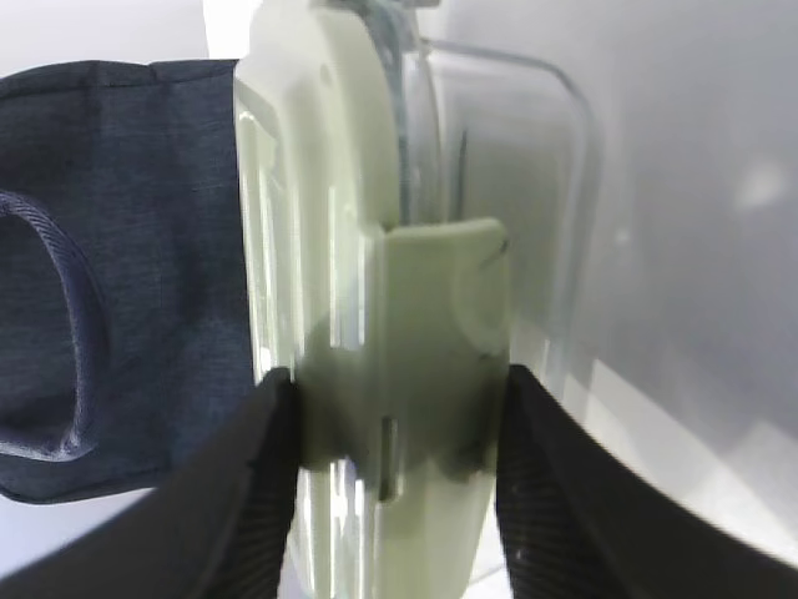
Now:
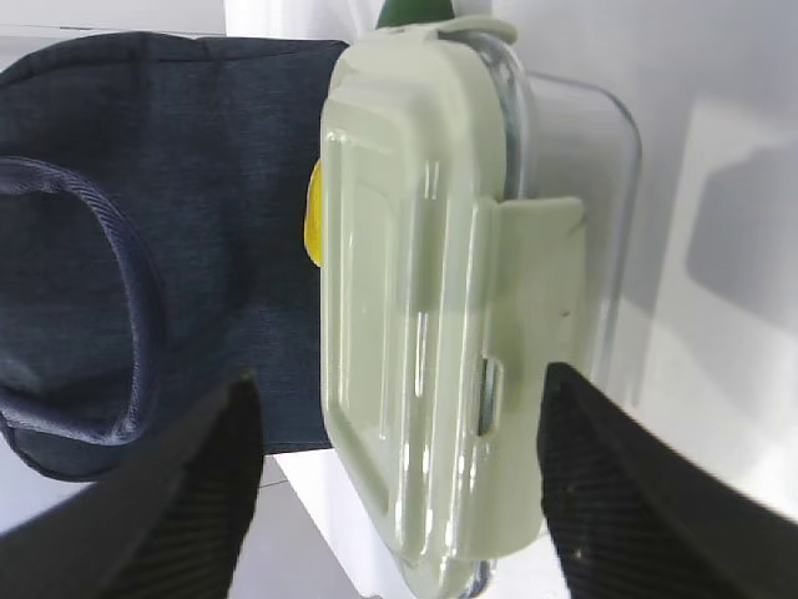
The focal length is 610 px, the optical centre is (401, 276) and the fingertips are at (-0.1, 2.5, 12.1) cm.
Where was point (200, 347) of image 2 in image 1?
[156, 363]
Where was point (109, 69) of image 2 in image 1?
[59, 96]
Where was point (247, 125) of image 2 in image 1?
[196, 142]
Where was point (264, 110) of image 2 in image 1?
[212, 127]
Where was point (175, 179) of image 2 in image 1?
[125, 198]
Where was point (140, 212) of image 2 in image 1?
[92, 232]
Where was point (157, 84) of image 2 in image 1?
[107, 108]
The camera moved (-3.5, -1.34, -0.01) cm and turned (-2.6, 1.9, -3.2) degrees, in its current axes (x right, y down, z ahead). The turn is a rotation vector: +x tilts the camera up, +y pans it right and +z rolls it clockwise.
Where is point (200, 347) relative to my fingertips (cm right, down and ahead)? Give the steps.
Same point in image 1: (156, 363)
Lens distortion: small
Without the rotation = (156, 363) rotated by (2.6, -1.9, 3.2) degrees = (130, 321)
Shift in x = 130 - 200 = -70 px
Pixels from centre = 130 - 401 = -271 px
Depth = (focal length × move right - pixels from centre × move ahead) / shift = (610 × (-3.5) - (-271) × (-0.01)) / (-70) = (-2135 - 2.71) / (-70) = -2137.71 / (-70) = 30.5 cm
Right of the camera = (x - centre x) × depth / focal length = (200 - 401) × 30.5 / 610 = -10.1 cm
Down from the camera = (y - centre y) × depth / focal length = (347 - 276) × 30.5 / 610 = 3.5 cm
From the fingertips = (right, down, depth) - fingertips = (-10.1, 3.5, 30.5) - (-0.1, 2.5, 12.1) = (-10.0, 1.0, 18.4) cm
Between the fingers? no
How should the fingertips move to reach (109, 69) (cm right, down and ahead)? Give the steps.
Same point in image 1: (59, 96)
Lens distortion: small
Without the rotation = (59, 96) rotated by (2.6, -1.9, 3.2) degrees = (38, 41)
Shift in x = 38 - 109 = -71 px
Pixels from centre = 38 - 401 = -363 px
Depth = (focal length × move right - pixels from centre × move ahead) / shift = (610 × (-3.5) - (-363) × (-0.01)) / (-71) = (-2135 - 3.63) / (-71) = -2138.63 / (-71) = 30.1 cm
Right of the camera ≈ -14.3 cm
Down from the camera ≈ -10.1 cm
From the fingertips = (right, down, depth) - fingertips = (-14.3, -10.1, 30.1) - (-0.1, 2.5, 12.1) = (-14.2, -12.6, 18.0) cm
Between the fingers? no
